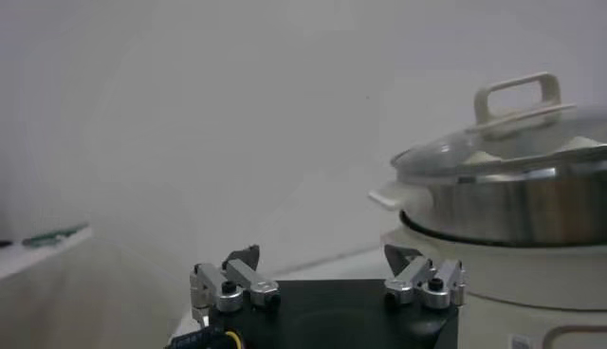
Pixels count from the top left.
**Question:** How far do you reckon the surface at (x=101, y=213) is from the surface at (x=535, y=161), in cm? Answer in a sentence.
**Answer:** The vector from the surface at (x=101, y=213) to the surface at (x=535, y=161) has a length of 71.9 cm.

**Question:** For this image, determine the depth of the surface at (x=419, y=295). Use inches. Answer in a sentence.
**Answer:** The distance between the lens and the surface at (x=419, y=295) is 6.1 in.

